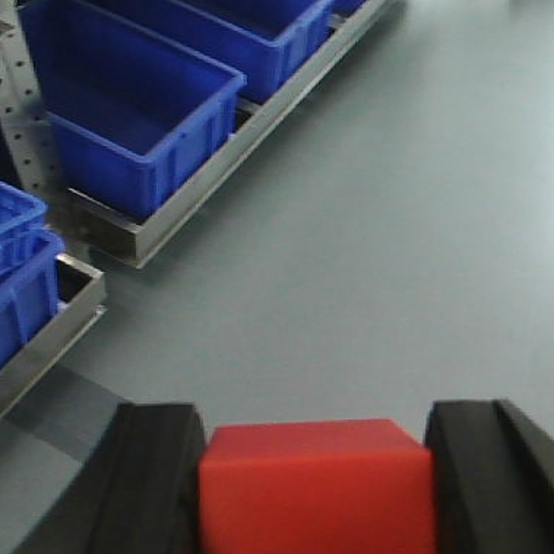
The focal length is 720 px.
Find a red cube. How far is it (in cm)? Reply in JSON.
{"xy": [319, 509], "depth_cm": 10.2}
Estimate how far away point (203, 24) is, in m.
1.579
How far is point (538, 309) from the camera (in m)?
1.474
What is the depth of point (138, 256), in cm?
135.1
